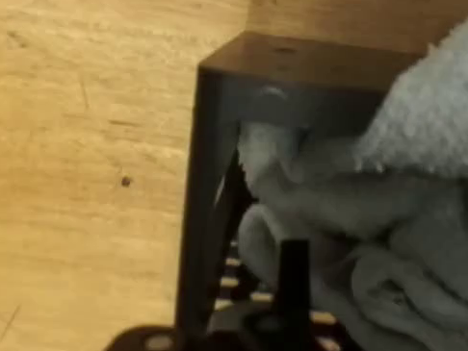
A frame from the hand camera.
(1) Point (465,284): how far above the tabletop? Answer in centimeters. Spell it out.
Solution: eleven centimetres
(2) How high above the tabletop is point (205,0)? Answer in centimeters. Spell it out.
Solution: zero centimetres
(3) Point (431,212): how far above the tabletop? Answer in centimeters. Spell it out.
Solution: ten centimetres
